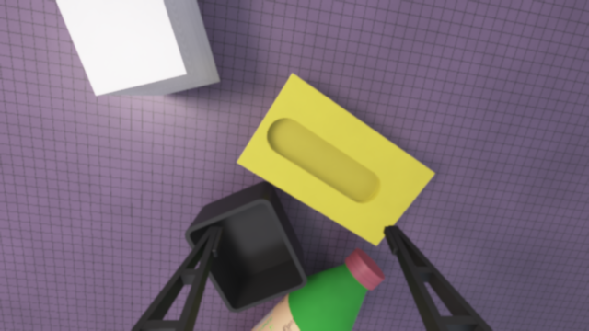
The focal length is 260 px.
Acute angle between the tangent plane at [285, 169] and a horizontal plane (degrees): 0
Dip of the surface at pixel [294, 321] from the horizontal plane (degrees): 52
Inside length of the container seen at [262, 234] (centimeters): 7.3
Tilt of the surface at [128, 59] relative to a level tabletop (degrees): 0
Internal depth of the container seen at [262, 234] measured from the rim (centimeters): 3.5
